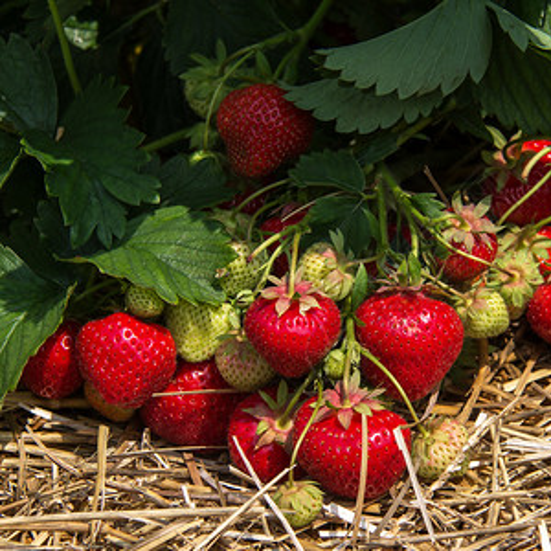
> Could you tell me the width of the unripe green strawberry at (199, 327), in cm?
2.4 cm
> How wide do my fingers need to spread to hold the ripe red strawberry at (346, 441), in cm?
3.9 cm
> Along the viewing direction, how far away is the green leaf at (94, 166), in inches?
20.4 in
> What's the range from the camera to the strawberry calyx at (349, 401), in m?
0.486 m
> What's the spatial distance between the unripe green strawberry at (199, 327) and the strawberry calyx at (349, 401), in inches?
2.6 in
